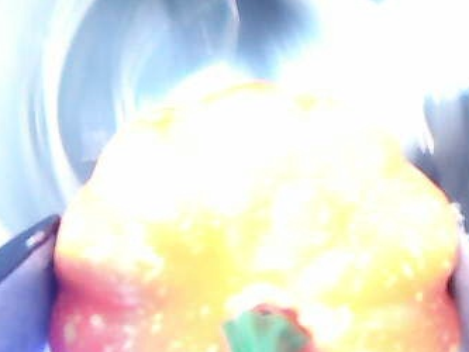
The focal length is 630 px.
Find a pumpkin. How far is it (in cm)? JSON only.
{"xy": [257, 265], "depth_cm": 10.9}
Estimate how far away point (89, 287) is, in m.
0.110
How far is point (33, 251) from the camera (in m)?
0.113
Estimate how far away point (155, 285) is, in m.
0.108
